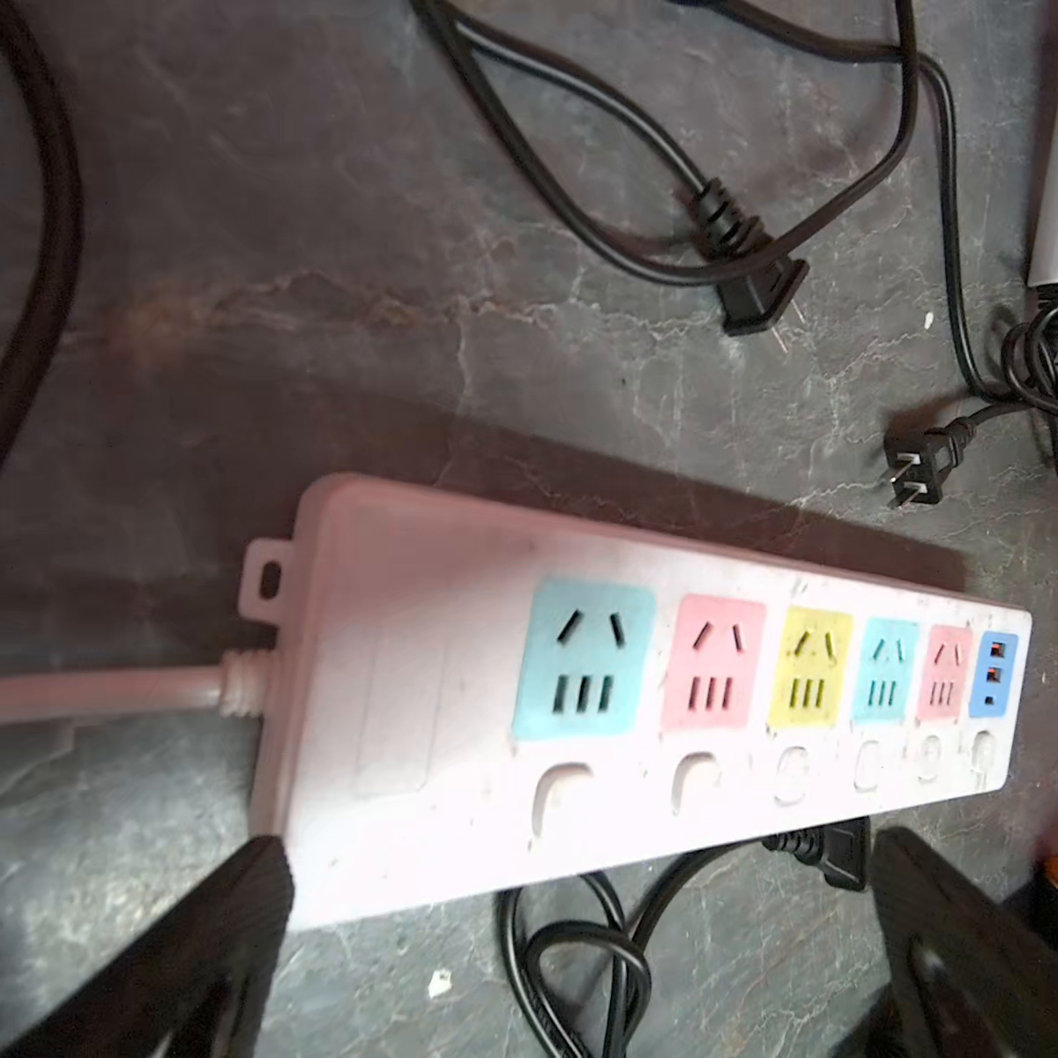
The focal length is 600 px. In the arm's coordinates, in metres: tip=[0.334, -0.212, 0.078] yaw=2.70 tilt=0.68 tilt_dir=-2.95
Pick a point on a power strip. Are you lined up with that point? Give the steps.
Power strip: at (559, 696)
Spot straight below the gripper: (487, 768)
Error right in the picture: about 0.018 m
Error up in the picture: about 0.011 m
Picture right, in the arm's axes = (cos(yaw), sin(yaw)) = (cos(2.70), sin(2.70)) = (-0.904, 0.427)
Picture up, in the arm's axes = (-sin(yaw), cos(yaw)) = (-0.427, -0.904)
Move = error right * picture right + error up * picture up = 0.018 * (-0.904, 0.427) + 0.011 * (-0.427, -0.904) = (-0.021, -0.002) m
Goal = tip + move = (0.334, -0.212) + (-0.021, -0.002) = (0.313, -0.214) m
Length of the move = sqrt((-0.021)^2 + (-0.002)^2) = 0.021 m
Lined up (within 0.02 m)? 0.021 >= 0.02, so no
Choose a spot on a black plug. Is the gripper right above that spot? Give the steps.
Black plug: at (758, 295)
Spot straight below the gripper: (487, 768)
Error right in the picture: about 0.094 m
Error up in the picture: about 0.106 m
Picture right, in the arm's axes = (cos(yaw), sin(yaw)) = (cos(2.70), sin(2.70)) = (-0.904, 0.427)
Picture up, in the arm's axes = (-sin(yaw), cos(yaw)) = (-0.427, -0.904)
Move = error right * picture right + error up * picture up = 0.094 * (-0.904, 0.427) + 0.106 * (-0.427, -0.904) = (-0.130, -0.056) m
Goal = tip + move = (0.334, -0.212) + (-0.130, -0.056) = (0.204, -0.268) m
Length of the move = sqrt((-0.130)^2 + (-0.056)^2) = 0.142 m
Lined up (within 0.02 m)? 0.142 >= 0.02, so no
